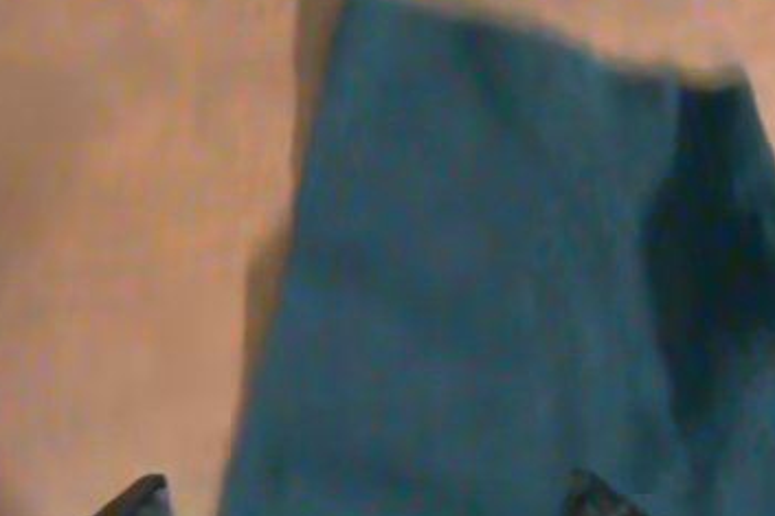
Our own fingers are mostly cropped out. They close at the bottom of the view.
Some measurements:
the sleeve cloth at (x=481, y=301) range from camera: 194 millimeters.
L/R of the sleeve cloth at (x=481, y=301) w.r.t. gripper: Right.
